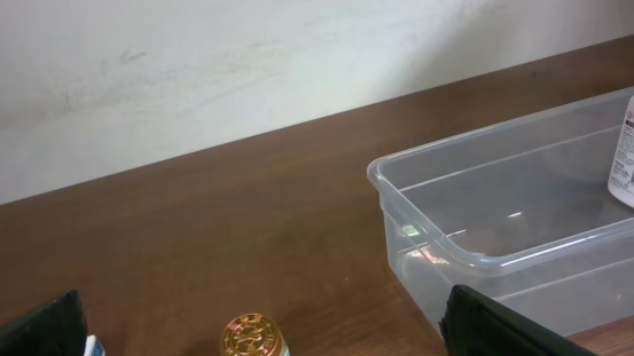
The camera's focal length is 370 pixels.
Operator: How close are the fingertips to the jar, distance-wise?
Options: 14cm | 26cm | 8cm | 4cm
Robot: 14cm
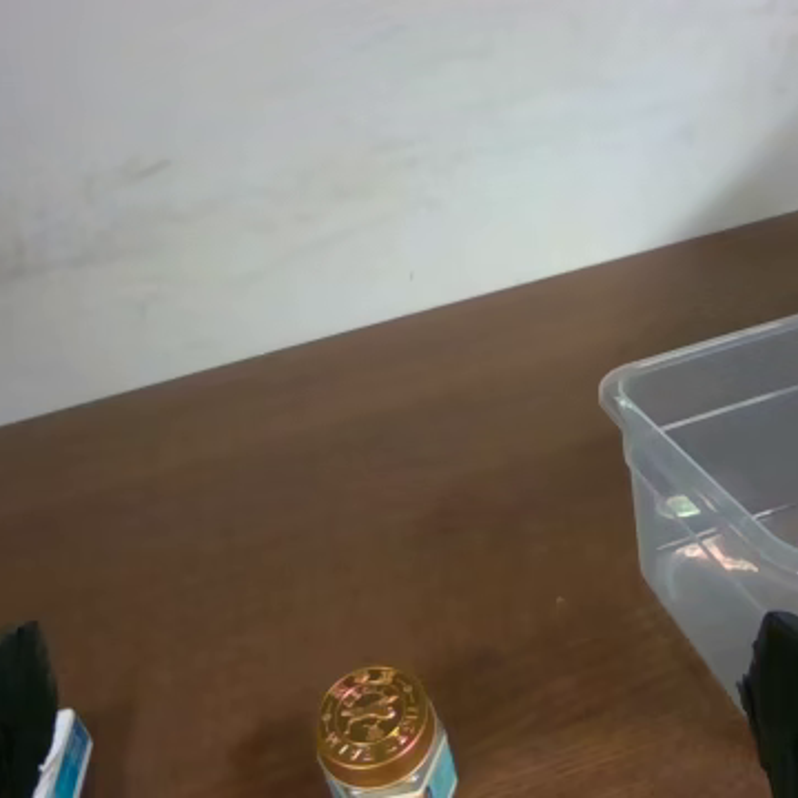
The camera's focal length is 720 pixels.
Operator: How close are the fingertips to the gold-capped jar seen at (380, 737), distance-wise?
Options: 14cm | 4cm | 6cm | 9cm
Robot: 14cm
